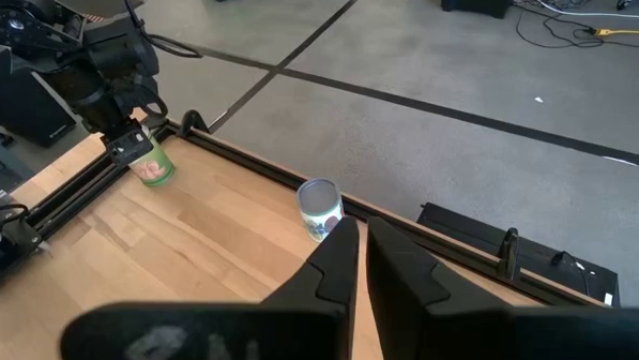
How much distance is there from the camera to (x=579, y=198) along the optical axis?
4.756ft

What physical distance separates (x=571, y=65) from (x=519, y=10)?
724 mm

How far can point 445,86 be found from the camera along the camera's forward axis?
205.6 centimetres

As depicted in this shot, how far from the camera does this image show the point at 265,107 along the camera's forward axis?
85.93 inches

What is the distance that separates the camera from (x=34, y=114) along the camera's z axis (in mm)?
2190

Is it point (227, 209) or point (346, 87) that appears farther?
point (346, 87)

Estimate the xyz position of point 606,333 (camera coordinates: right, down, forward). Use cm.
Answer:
(2.8, 1.5, 3.3)

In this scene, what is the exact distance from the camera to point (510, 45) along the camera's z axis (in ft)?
7.247

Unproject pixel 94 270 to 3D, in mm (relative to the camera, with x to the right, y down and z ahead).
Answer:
(-370, 149, 575)

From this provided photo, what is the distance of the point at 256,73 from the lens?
8.065 feet

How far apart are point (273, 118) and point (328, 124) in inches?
13.76

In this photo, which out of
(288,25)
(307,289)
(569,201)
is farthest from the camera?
(288,25)

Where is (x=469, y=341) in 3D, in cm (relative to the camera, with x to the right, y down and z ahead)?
(1.9, 2.1, 4.4)

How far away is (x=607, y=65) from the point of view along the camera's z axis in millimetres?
1939

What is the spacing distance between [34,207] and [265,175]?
44.6 centimetres

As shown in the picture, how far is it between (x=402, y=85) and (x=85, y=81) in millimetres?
1902

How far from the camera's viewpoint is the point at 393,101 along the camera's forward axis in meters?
2.036

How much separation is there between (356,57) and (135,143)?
206.3cm

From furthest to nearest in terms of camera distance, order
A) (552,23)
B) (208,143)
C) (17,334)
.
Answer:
1. (552,23)
2. (208,143)
3. (17,334)

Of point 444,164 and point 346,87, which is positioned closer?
point 444,164

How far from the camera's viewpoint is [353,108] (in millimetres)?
2046

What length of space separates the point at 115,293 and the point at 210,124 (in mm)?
1742

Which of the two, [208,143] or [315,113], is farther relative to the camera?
[315,113]
